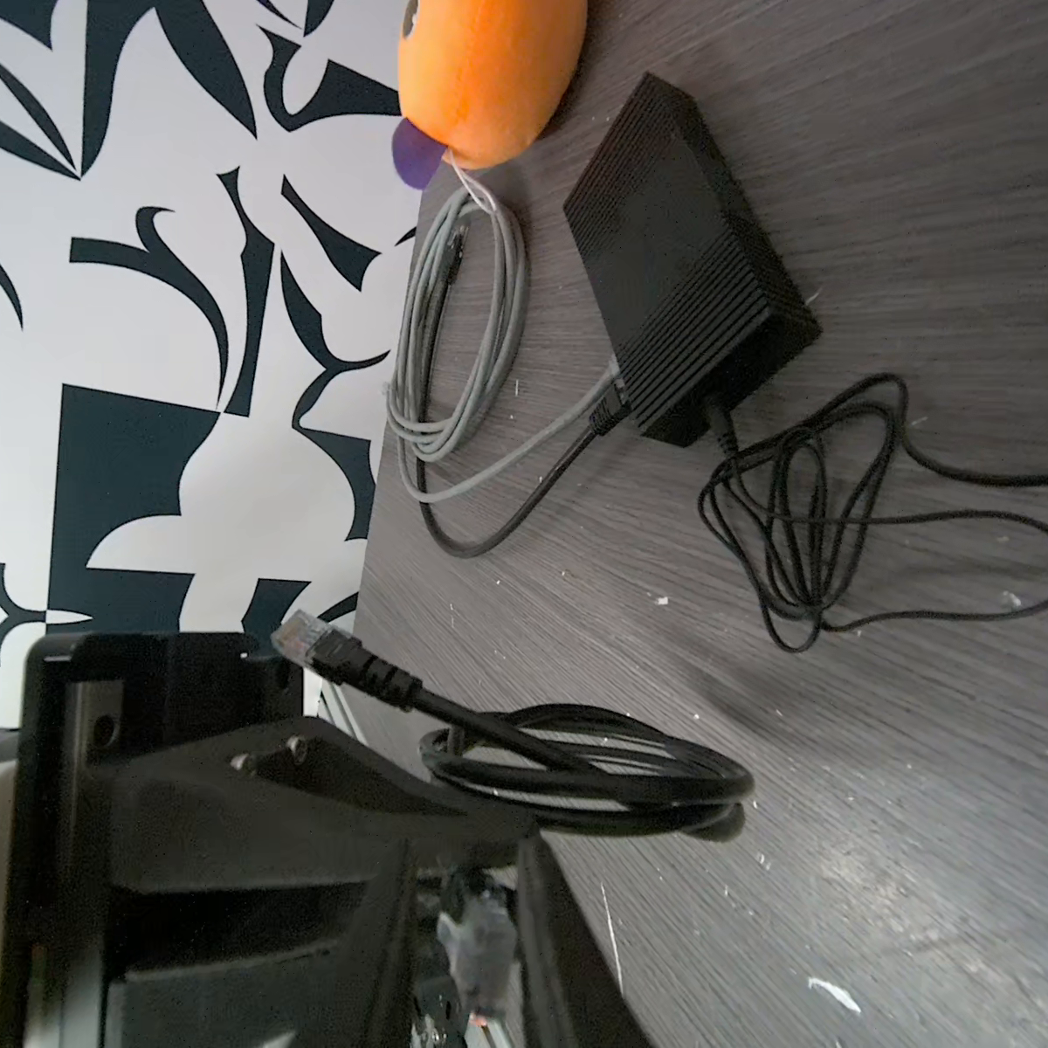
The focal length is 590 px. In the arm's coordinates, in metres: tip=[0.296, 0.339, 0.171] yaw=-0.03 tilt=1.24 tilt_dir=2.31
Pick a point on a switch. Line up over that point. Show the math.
Switch: pixel (680, 264)
Going straight down, the gripper lands at: (961, 796)
Gap right in the picture ≈ -0.043 m
Gap up in the picture ≈ 0.181 m
Picture right, in the arm's axes = (cos(yaw), sin(yaw)) = (cos(-0.03), sin(-0.03)) = (1.000, -0.030)
Picture up, in the arm's axes = (-sin(yaw), cos(yaw)) = (0.030, 1.000)
Move = gap right · picture right + gap up · picture up = -0.043 · (1.000, -0.030) + 0.181 · (0.030, 1.000) = (-0.038, 0.182) m
New position = tip + move = (0.296, 0.339) + (-0.038, 0.182) = (0.258, 0.521) m
Distance to move = √((-0.038)² + 0.182²) = 0.186 m
Lined up before the move (within 0.02 m)? 0.186 ≥ 0.02, so no
